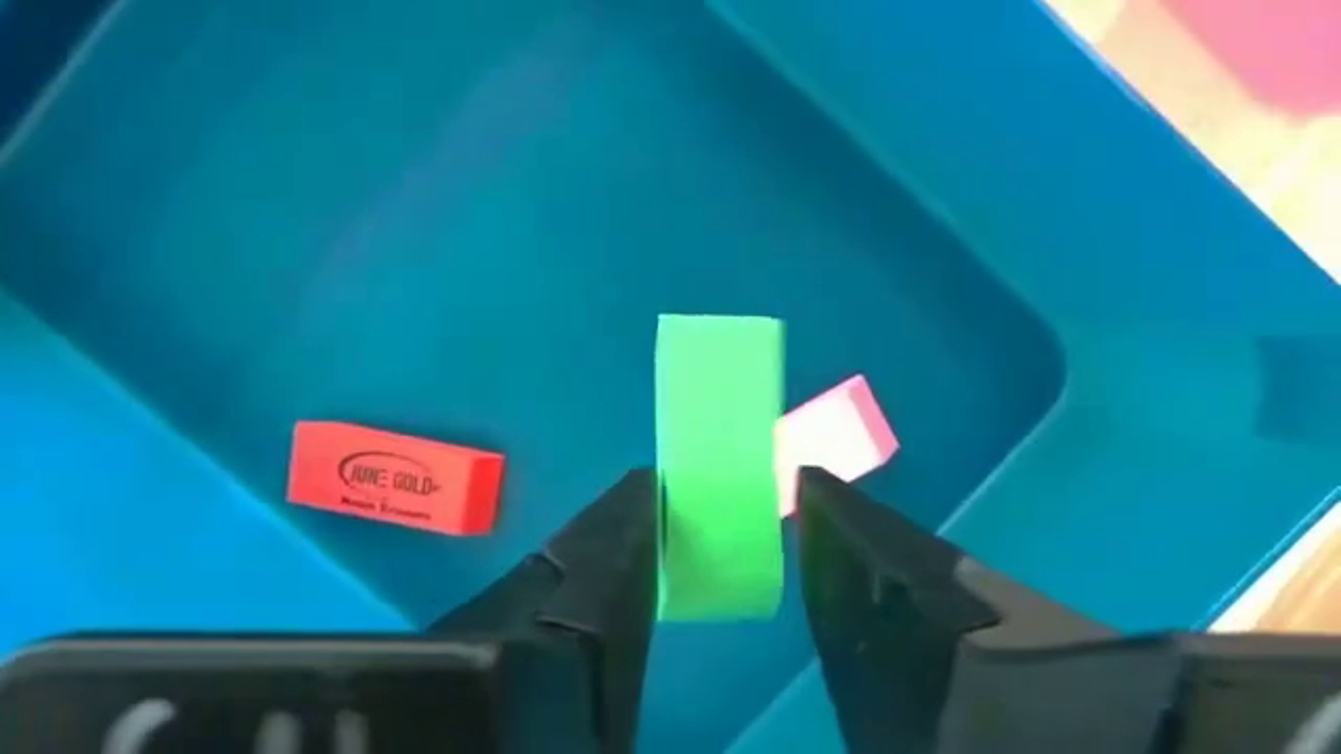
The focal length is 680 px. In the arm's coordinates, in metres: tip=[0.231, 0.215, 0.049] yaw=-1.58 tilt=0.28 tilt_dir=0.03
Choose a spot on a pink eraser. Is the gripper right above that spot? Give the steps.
Pink eraser: at (830, 436)
Going straight down, the gripper lands at: (738, 501)
Offset right in the image: about 0.026 m
Offset up in the image: about 0.002 m
Image right, in the arm's axes = (cos(yaw), sin(yaw)) = (cos(-1.58), sin(-1.58)) = (-0.009, -1.000)
Image up, in the arm's axes = (-sin(yaw), cos(yaw)) = (1.000, -0.009)
Move = offset right * image right + offset up * image up = 0.026 * (-0.009, -1.000) + 0.002 * (1.000, -0.009) = (0.002, -0.026) m
New position = tip + move = (0.231, 0.215) + (0.002, -0.026) = (0.233, 0.189) m
Length of the move = sqrt(0.002^2 + (-0.026)^2) = 0.026 m
Lined up (within 0.02 m)? 0.026 >= 0.02, so no
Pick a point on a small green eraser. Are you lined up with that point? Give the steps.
Small green eraser: at (719, 352)
Going straight down, the gripper lands at: (738, 501)
Offset right in the image: about -0.003 m
Offset up in the image: about 0.024 m
Image right, in the arm's axes = (cos(yaw), sin(yaw)) = (cos(-1.58), sin(-1.58)) = (-0.009, -1.000)
Image up, in the arm's axes = (-sin(yaw), cos(yaw)) = (1.000, -0.009)
Move = offset right * image right + offset up * image up = -0.003 * (-0.009, -1.000) + 0.024 * (1.000, -0.009) = (0.024, 0.003) m
New position = tip + move = (0.231, 0.215) + (0.024, 0.003) = (0.255, 0.218) m
Length of the move = sqrt(0.024^2 + 0.003^2) = 0.024 m
Lined up (within 0.02 m)? 0.024 >= 0.02, so no
